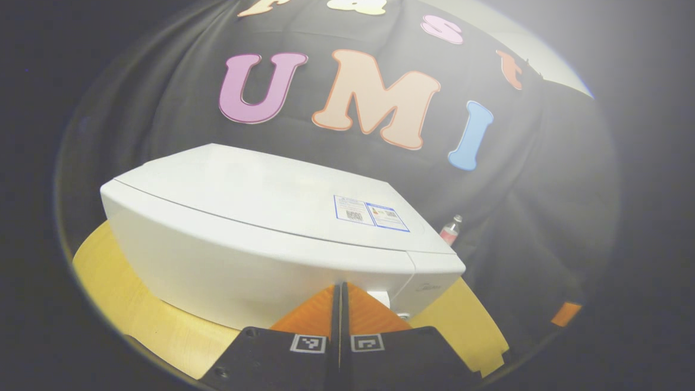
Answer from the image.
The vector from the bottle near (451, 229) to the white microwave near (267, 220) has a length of 50.8 centimetres.
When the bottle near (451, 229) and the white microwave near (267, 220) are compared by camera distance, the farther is the bottle.
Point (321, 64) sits 43.0 centimetres from the camera.
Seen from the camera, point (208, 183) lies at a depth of 15.1 centimetres.
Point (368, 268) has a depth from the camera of 12.2 centimetres.
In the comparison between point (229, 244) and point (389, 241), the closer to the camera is point (229, 244).
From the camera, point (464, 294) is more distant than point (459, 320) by 9.6 centimetres.
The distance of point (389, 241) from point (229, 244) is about 12.7 centimetres.
